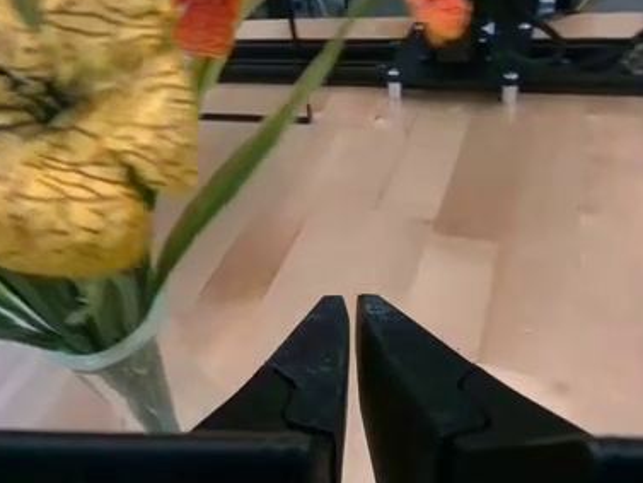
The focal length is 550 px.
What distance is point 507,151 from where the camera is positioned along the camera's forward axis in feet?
1.508

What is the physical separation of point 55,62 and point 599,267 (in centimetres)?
36.4

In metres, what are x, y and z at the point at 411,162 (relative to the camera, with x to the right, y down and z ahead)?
(0.075, -0.066, 0.467)

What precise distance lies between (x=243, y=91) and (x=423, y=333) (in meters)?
0.556

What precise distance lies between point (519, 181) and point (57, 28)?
16.33 inches

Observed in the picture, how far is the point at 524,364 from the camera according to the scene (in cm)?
31.5

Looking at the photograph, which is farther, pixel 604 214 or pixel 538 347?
pixel 604 214

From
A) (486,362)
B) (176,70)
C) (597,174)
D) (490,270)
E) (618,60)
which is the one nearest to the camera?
(176,70)

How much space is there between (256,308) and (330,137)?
208mm

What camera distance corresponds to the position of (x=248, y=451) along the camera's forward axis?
0.035 meters

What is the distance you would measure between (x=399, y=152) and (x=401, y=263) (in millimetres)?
133

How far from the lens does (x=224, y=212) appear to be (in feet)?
1.488

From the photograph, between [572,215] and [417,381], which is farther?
[572,215]

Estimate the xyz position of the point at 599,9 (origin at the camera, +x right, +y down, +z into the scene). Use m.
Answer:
(0.308, -0.258, 0.623)

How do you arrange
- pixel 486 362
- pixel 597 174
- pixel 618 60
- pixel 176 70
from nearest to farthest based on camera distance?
pixel 176 70 → pixel 486 362 → pixel 597 174 → pixel 618 60

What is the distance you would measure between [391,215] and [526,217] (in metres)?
0.095

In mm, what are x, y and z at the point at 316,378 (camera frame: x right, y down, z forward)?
(-1, 17, 71)

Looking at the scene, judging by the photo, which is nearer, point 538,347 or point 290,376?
point 290,376

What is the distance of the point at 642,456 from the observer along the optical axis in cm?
3.6

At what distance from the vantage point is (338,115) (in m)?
0.541

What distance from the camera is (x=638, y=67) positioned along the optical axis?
18.58 inches

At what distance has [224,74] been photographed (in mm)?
627

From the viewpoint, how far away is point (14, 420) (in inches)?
12.99
